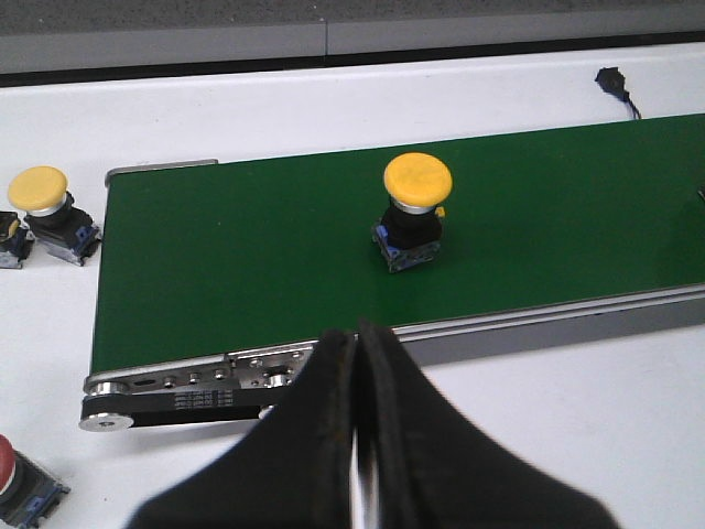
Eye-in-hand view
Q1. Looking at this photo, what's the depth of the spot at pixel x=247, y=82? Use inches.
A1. 21.5 inches from the camera.

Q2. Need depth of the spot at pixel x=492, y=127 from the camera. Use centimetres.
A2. The spot at pixel x=492, y=127 sits about 52.7 centimetres away.

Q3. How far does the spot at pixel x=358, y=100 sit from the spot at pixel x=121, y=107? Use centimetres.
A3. They're about 22.7 centimetres apart.

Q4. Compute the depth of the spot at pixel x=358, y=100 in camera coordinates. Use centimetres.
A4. It's roughly 54.0 centimetres from the lens.

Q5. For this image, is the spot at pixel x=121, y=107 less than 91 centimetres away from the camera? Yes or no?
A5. yes

